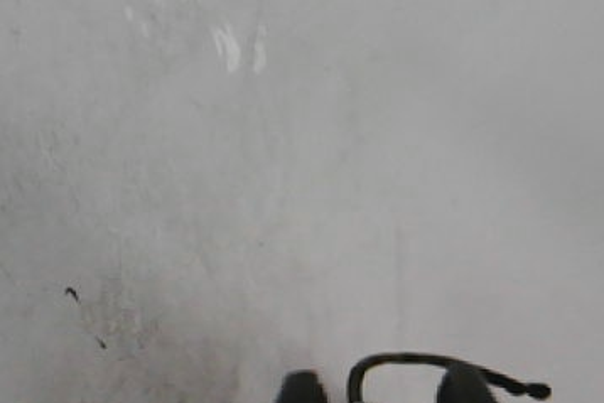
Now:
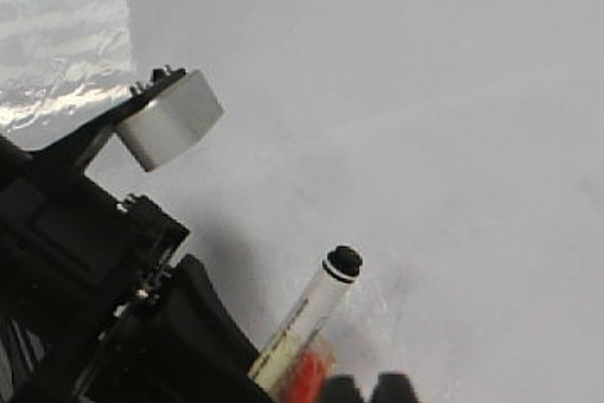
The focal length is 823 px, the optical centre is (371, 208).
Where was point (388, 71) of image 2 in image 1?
out of view
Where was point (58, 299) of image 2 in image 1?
moved
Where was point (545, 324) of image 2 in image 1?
[512, 36]
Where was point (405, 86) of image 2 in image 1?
out of view
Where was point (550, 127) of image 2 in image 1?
out of view
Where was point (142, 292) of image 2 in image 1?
moved
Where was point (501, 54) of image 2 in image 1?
out of view
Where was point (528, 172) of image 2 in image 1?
out of view
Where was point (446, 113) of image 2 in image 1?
out of view
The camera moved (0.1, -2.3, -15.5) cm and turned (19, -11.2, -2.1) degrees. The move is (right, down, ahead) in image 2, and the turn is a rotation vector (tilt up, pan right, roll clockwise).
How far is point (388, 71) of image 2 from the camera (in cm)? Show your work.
Match in image 1: out of view, so can't triangulate
Estimated depth ≈ 46.0 cm
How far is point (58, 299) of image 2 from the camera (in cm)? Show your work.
Match in image 1: it moved, so can't triangulate
Estimated depth ≈ 31.7 cm
